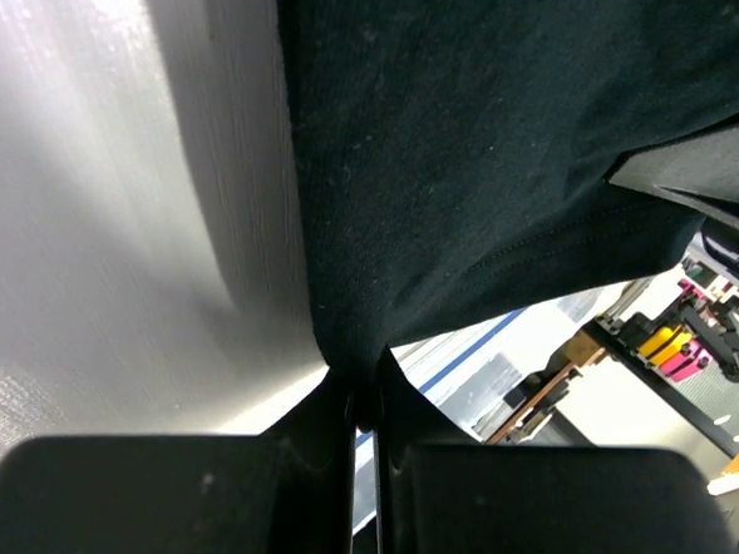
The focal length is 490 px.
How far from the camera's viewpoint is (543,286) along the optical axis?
0.515 feet

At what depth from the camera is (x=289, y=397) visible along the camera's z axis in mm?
141

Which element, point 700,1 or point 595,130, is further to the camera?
point 595,130

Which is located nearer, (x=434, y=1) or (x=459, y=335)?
(x=434, y=1)

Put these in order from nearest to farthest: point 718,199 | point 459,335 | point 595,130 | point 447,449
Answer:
point 447,449
point 595,130
point 718,199
point 459,335

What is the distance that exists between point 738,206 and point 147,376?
16.5cm

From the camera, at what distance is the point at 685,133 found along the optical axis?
12.9 cm

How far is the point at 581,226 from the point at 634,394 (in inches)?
92.24

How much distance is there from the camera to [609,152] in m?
0.13

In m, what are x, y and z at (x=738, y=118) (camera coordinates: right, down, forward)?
(0.094, -0.041, 0.125)

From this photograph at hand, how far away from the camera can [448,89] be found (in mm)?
80

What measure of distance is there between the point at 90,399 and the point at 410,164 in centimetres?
6.6

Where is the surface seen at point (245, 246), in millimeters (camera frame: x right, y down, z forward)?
(-20, -5, 78)

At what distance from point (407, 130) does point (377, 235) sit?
0.02m

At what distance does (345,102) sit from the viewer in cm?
7.0

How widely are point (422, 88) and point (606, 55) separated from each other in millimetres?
46

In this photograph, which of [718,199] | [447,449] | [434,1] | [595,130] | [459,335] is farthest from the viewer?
[459,335]

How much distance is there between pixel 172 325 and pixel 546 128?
0.08m

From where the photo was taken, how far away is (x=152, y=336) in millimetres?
78

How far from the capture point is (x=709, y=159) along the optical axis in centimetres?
13.3

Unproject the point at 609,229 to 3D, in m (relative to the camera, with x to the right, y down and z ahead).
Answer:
(0.076, -0.015, 0.155)

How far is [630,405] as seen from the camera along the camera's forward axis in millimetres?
2168

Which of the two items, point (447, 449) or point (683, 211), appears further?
point (683, 211)
